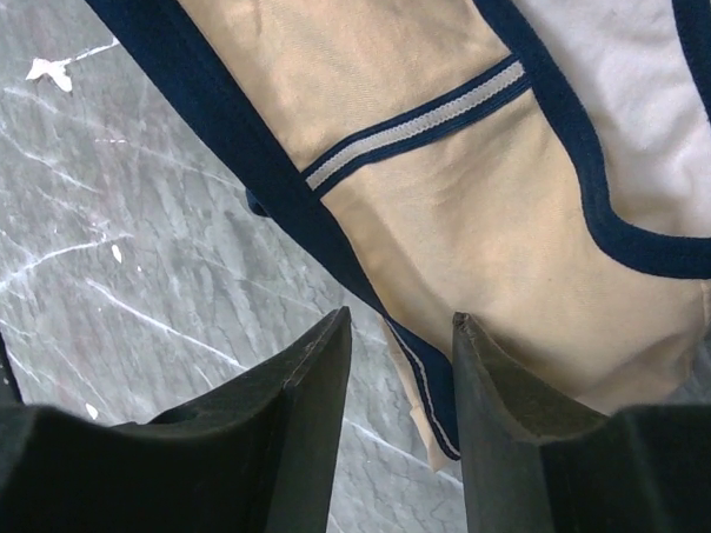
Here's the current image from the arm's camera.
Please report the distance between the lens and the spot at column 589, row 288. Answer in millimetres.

It's 118 millimetres away.

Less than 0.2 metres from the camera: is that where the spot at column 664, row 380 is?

yep

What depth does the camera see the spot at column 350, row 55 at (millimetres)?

Roughly 122 millimetres from the viewpoint.

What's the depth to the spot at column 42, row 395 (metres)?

Approximately 0.328 metres.

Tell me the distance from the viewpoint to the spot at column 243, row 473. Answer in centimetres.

Close to 6.4 centimetres.

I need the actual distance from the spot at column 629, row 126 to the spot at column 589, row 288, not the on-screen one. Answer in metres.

My estimate is 0.041 metres.

